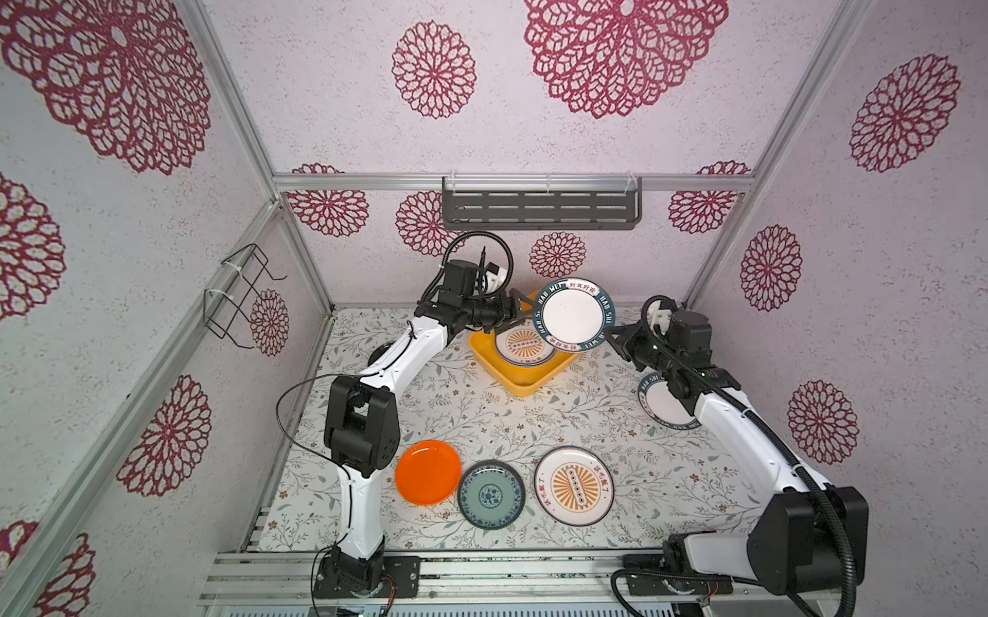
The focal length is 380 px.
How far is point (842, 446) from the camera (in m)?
0.751
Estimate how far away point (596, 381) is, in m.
1.065
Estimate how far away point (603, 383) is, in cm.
105.7
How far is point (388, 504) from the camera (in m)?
0.848
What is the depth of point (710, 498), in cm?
85.9
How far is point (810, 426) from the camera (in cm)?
82.3
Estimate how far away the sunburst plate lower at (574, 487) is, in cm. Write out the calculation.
Physical span: about 18.0 cm
Opposite edges: (533, 487), (614, 487)
Span in the image = 614 - 533 = 81 px
Distance from the camera = focal length * physical span / span in the image = 380 * 18.0 / 81 = 84.4 cm
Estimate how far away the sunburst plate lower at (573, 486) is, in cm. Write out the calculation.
Physical span: about 17.0 cm
Opposite edges: (573, 447), (573, 525)
Span in the image = 525 - 447 = 78 px
Distance from the camera = focal length * physical span / span in the image = 380 * 17.0 / 78 = 82.8 cm
